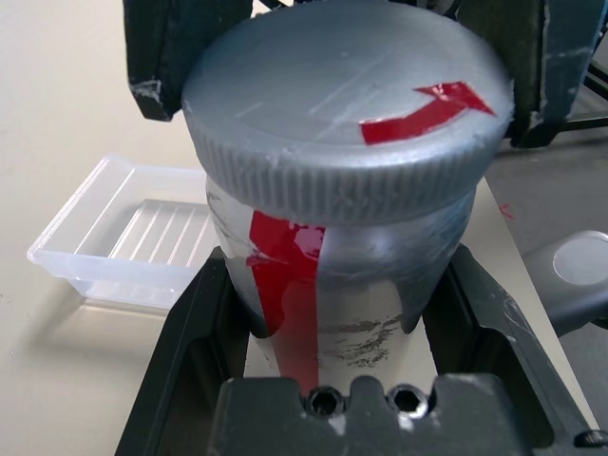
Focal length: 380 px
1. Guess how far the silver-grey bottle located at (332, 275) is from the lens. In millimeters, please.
The silver-grey bottle located at (332, 275) sits 66 millimeters from the camera.
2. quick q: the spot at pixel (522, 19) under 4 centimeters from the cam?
no
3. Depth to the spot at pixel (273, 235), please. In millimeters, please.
Seen from the camera, the spot at pixel (273, 235) lies at a depth of 64 millimeters.
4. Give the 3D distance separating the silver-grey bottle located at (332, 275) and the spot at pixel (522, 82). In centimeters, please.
A string stretched from the silver-grey bottle located at (332, 275) to the spot at pixel (522, 82) would measure 4.8 centimeters.
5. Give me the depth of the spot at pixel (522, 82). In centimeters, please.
In this image, the depth of the spot at pixel (522, 82) is roughly 6.6 centimeters.
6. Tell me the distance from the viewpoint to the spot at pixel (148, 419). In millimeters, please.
The depth of the spot at pixel (148, 419) is 65 millimeters.
